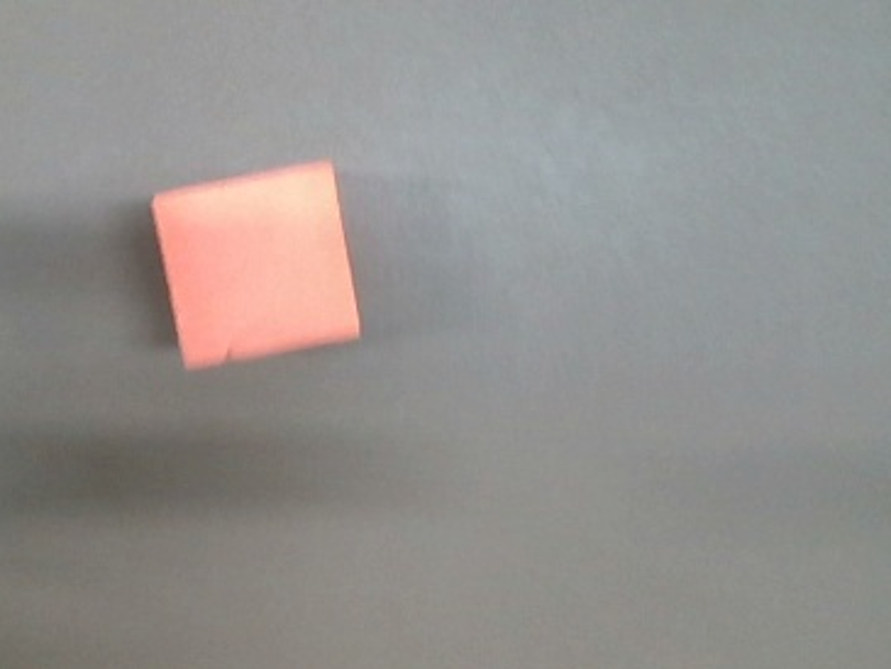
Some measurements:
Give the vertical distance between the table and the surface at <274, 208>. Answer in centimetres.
The surface at <274, 208> is 5.0 centimetres above the table.

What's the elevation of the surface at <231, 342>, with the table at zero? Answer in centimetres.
Relative to the table, the height of the surface at <231, 342> is 5.1 centimetres.

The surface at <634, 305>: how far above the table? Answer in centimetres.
Measured up from the table, the surface at <634, 305> is at 0.0 centimetres.

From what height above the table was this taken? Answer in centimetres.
The lens's height over the table is 38.0 centimetres.

